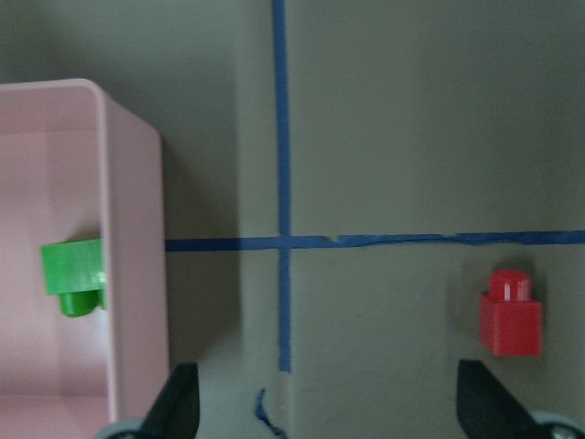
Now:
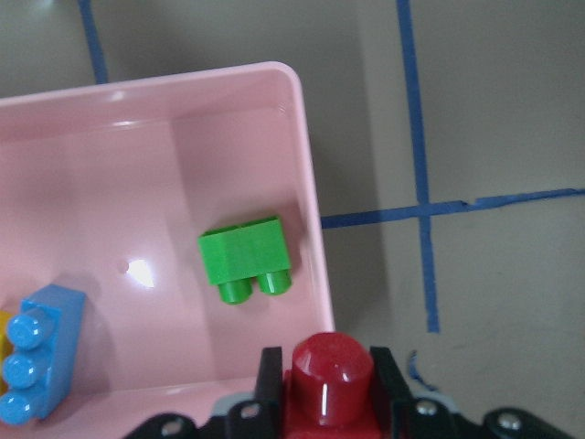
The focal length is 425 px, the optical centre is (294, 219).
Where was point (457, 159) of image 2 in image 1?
[320, 194]
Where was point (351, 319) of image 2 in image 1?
[202, 347]
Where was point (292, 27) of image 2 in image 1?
[168, 50]
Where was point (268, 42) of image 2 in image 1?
[144, 62]
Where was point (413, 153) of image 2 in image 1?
[277, 183]
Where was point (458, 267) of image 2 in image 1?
[315, 305]
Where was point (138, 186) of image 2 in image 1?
[5, 187]
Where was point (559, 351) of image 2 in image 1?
[418, 409]
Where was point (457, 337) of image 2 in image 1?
[310, 380]
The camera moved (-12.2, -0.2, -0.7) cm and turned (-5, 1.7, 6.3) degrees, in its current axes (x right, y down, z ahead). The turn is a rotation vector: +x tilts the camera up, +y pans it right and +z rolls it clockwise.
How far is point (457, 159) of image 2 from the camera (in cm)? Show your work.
Same point in image 1: (320, 194)
Lens distortion: small
With the camera's turn undone = (320, 194) rotated by (5, -1.7, -6.3) degrees = (303, 155)
Disparity in x = 303 − 457 = -154 px
Pixels from centre = 303 − 294 = 9 px
Depth = (focal length × move right − pixels from centre × move ahead) / disparity = (425 × (-12.2) − 9 × (-0.7)) / (-154) = (-5185 − (-6.3)) / (-154) = -5178.7 / (-154) = 33.6 cm
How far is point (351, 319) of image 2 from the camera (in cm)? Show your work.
Same point in image 1: (202, 347)
Lens distortion: small
With the camera's turn undone = (202, 347) rotated by (5, -1.7, -6.3) degrees = (203, 318)
Disparity in x = 203 − 351 = -148 px
Pixels from centre = 203 − 294 = -91 px
Depth = (focal length × move right − pixels from centre × move ahead) / disparity = (425 × (-12.2) − (-91) × (-0.7)) / (-148) = (-5185 − 63.7) / (-148) = -5248.7 / (-148) = 35.5 cm
